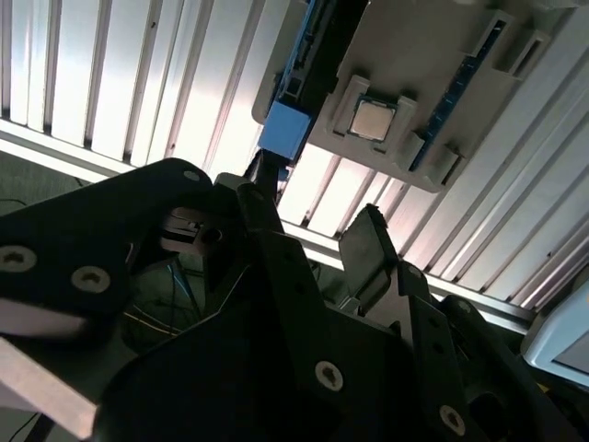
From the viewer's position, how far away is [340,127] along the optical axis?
0.338m

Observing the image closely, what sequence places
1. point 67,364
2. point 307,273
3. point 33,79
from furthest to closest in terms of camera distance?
1. point 33,79
2. point 307,273
3. point 67,364

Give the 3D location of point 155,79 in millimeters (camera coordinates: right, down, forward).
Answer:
(-127, -130, 337)

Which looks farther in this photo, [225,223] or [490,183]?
[490,183]

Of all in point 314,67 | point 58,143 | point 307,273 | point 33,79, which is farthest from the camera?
point 58,143

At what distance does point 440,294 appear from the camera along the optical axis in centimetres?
45.4

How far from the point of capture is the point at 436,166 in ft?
1.167

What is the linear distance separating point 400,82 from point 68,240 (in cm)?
31.7

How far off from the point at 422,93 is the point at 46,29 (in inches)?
13.32

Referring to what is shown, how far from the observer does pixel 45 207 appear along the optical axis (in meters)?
0.074

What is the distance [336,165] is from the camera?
0.374 m

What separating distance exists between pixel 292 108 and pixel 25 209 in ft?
0.458

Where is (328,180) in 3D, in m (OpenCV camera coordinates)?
(0.037, -0.040, 0.384)

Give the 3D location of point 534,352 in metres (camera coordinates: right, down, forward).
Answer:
(0.296, 0.163, 0.443)

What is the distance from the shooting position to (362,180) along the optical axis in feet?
1.252

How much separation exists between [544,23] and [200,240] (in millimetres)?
344

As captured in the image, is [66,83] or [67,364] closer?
[67,364]

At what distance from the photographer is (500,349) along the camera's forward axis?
0.101 metres

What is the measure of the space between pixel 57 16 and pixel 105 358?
14.27 inches

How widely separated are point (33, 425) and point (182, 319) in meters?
0.662

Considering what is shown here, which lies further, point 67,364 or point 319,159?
point 319,159

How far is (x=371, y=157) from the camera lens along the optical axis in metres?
0.358

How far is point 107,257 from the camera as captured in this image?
7.0 cm
